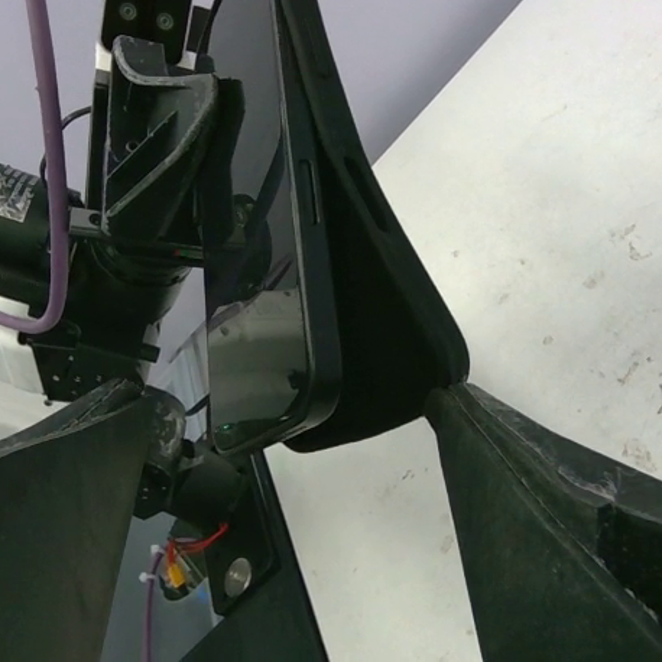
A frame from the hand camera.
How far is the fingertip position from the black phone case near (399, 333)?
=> 2.9 cm
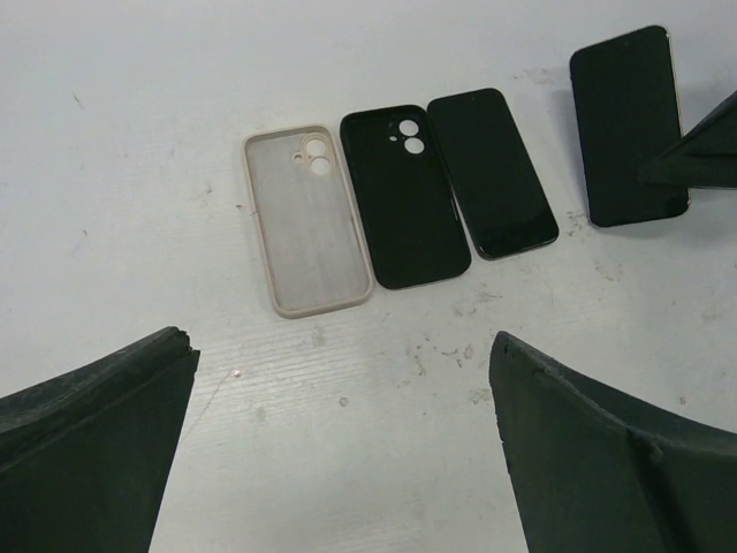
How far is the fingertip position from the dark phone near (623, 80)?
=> 35.9 cm
